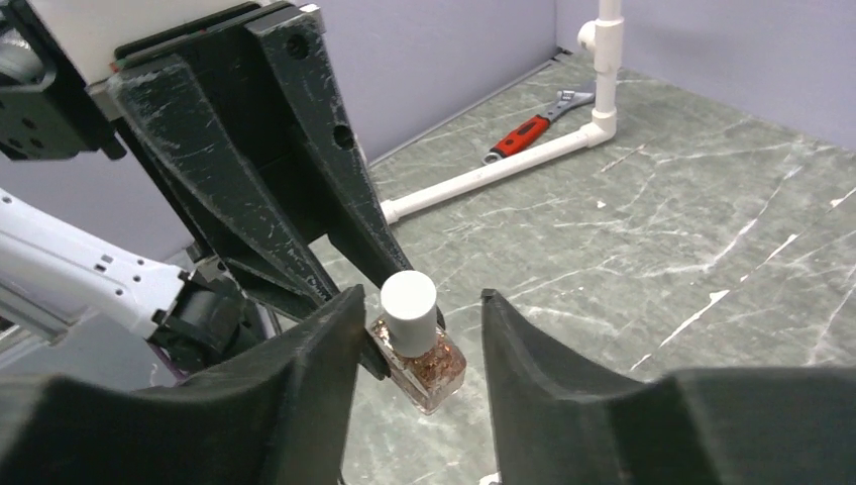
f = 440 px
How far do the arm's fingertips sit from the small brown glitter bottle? 0.8 inches
